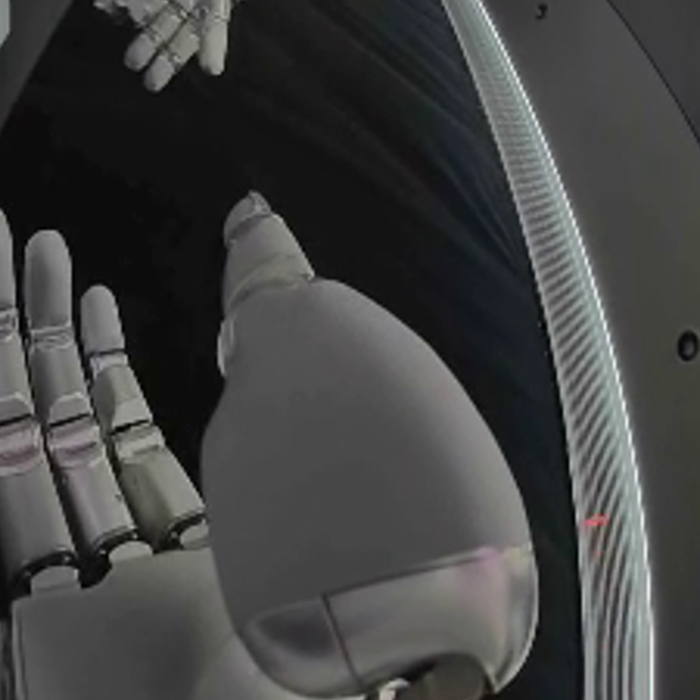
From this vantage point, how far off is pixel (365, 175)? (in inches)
about 47.7 in

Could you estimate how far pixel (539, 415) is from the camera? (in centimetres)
about 132.3 cm

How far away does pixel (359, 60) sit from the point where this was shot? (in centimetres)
about 144.8 cm

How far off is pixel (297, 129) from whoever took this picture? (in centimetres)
about 110.9 cm

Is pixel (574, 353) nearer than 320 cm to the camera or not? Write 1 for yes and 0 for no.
1

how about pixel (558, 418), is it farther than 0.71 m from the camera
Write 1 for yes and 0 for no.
1

